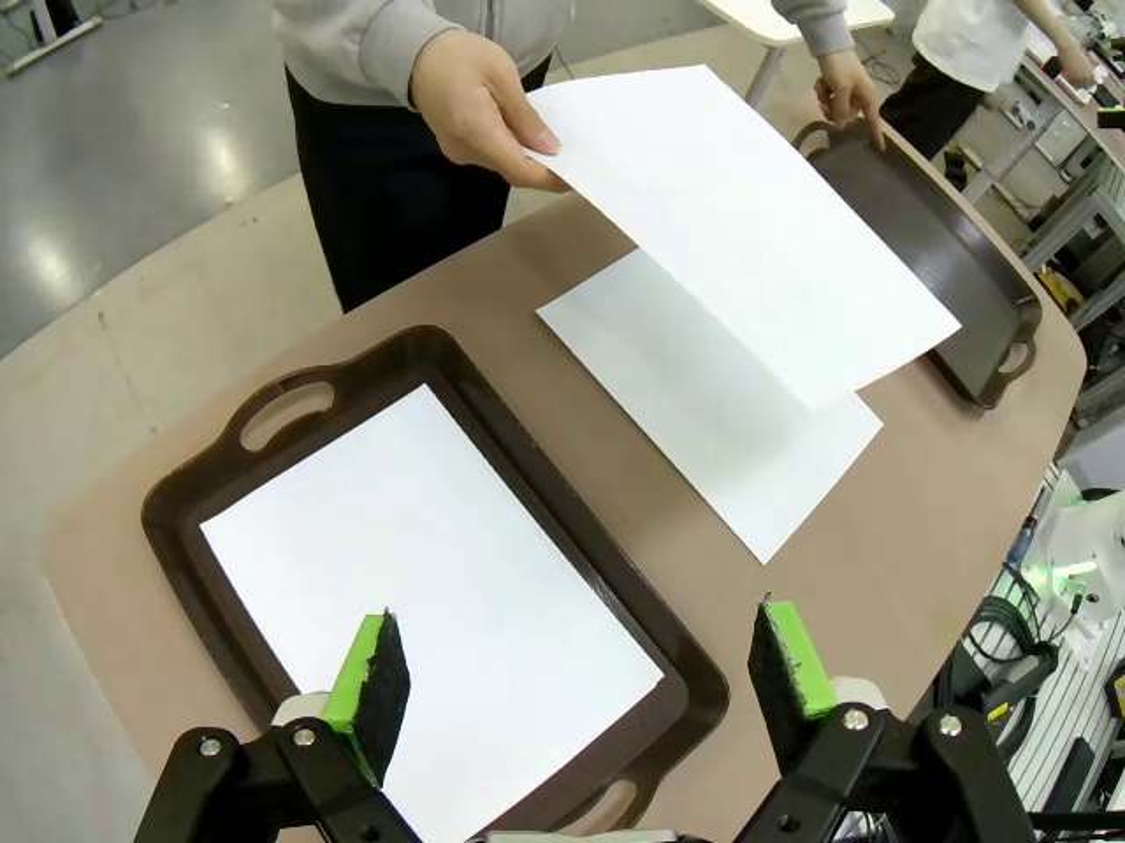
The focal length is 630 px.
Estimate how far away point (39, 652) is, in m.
1.014
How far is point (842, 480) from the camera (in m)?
0.554
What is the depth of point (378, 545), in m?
0.448
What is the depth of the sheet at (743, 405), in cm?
59.2
